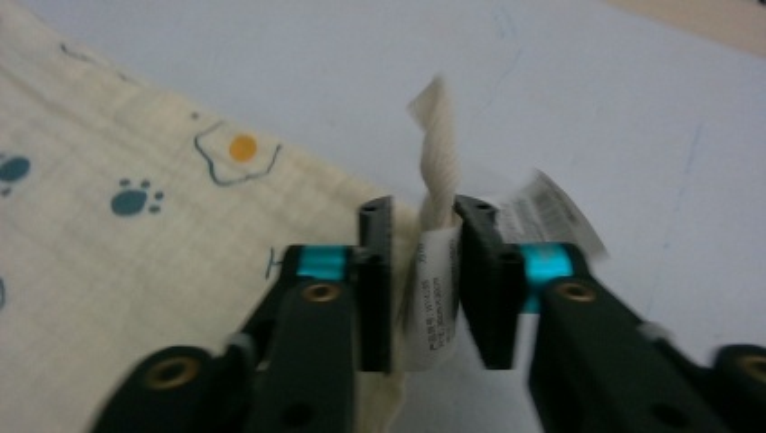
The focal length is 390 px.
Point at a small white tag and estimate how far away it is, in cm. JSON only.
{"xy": [432, 309], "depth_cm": 8.3}
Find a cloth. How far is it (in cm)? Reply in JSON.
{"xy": [161, 201], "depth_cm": 12.7}
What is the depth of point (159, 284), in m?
0.12
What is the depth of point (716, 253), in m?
0.12
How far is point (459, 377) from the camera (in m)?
0.10
